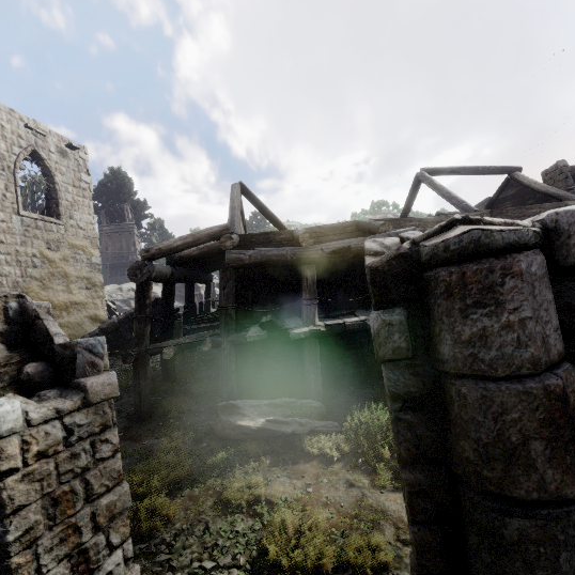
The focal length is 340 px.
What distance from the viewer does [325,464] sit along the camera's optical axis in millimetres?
7047

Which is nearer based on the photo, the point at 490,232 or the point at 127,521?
the point at 490,232

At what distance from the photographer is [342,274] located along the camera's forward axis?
11.8 m

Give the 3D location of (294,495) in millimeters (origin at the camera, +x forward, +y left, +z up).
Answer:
(6162, -137, -3731)

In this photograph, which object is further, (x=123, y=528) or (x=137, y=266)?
(x=137, y=266)

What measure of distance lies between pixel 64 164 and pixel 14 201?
365 cm

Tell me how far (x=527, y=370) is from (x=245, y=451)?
7.13 meters

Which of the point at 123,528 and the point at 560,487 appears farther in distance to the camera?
the point at 123,528

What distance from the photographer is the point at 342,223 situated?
11862mm

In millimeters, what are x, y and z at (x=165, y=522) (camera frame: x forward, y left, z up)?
(5410, 1871, -3615)

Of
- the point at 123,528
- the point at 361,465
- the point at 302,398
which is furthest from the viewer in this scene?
the point at 302,398

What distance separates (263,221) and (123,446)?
53.9 m

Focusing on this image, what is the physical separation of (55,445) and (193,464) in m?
4.27

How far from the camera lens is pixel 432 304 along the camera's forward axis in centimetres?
194

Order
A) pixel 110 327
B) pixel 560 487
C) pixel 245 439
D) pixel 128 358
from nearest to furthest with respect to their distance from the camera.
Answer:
pixel 560 487 → pixel 245 439 → pixel 128 358 → pixel 110 327

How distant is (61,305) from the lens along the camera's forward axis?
1521 cm

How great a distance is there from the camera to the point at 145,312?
9.51 metres

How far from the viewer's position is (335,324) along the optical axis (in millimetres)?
9383

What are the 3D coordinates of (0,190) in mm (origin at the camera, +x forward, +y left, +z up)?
(13534, 10786, 3650)

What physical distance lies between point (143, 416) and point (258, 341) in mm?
3589

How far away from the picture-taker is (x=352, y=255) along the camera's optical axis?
956 cm

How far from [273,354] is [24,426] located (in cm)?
851

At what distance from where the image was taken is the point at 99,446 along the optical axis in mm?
4034
